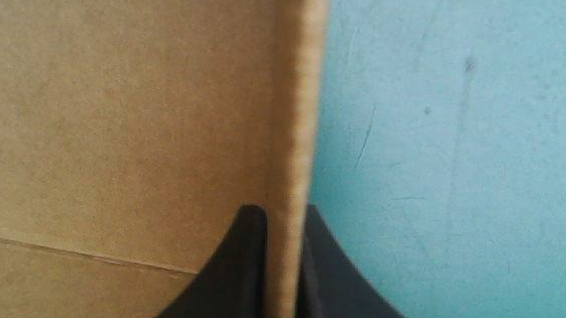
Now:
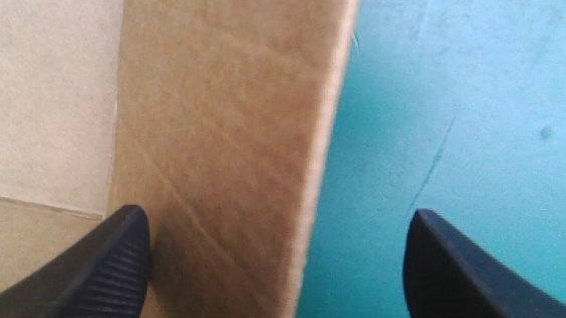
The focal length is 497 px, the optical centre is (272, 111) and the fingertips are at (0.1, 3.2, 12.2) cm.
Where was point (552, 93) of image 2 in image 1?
[426, 88]
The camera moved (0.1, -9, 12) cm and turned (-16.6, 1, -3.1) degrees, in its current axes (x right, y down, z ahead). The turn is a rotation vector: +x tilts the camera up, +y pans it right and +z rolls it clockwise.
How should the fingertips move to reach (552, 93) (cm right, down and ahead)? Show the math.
Match in image 1: (426, 88)
Lens distortion: small
Without the rotation = (426, 88) rotated by (16.6, -1, 3.1) degrees = (430, -53)
Shift in y = -53 - 93 = -146 px
Pixels from centre = -53 - 111 = -164 px
Depth = (focal length * move down - pixels from centre * move ahead) / shift = (497 * (-9) - (-164) * 12) / (-146) = (-4473 - (-1968)) / (-146) = -2505 / (-146) = 17.2 cm
Right of the camera = (x - centre x) * depth / focal length = (552 - 272) * 17.2 / 497 = 9.7 cm
Down from the camera = (y - centre y) * depth / focal length = (93 - 111) * 17.2 / 497 = -0.6 cm
From the fingertips = (right, down, depth) - fingertips = (9.7, -0.6, 17.2) - (0.1, 3.2, 12.2) = (9.6, -3.8, 5.0) cm
Between the fingers? no
